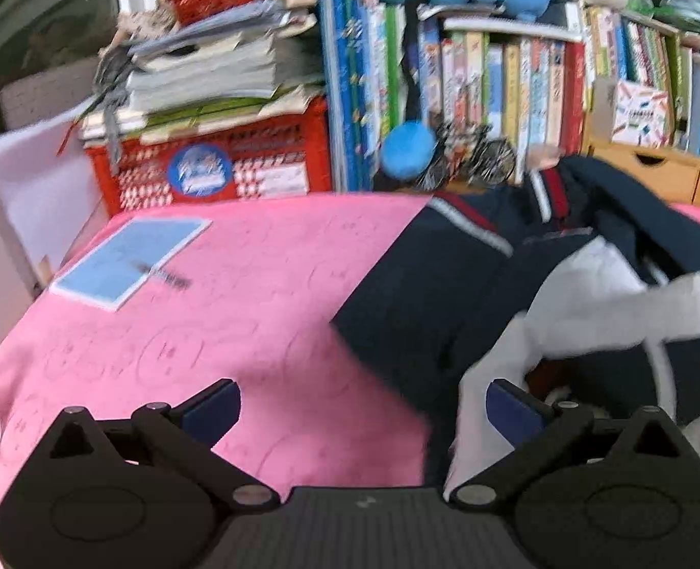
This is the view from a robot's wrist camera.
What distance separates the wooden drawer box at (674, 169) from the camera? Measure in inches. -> 16.4 in
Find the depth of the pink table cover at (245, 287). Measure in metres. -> 0.346 m
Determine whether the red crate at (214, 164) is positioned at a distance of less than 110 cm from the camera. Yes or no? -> yes
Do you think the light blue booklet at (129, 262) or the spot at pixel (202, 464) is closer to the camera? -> the spot at pixel (202, 464)
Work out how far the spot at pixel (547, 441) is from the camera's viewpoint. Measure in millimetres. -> 73 mm
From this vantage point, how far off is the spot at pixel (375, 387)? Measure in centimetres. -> 24.3 cm
